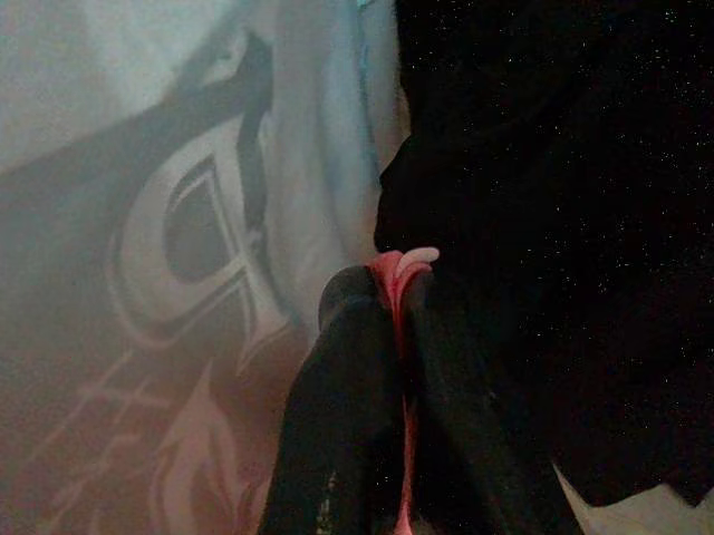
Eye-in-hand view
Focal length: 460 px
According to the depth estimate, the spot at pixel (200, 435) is 18.1 centimetres from the camera.
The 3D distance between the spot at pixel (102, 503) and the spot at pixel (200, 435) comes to 4.6 centimetres.
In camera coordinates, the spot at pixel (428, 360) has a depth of 6.4 centimetres.
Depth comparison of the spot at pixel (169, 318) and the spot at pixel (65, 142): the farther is the spot at pixel (169, 318).
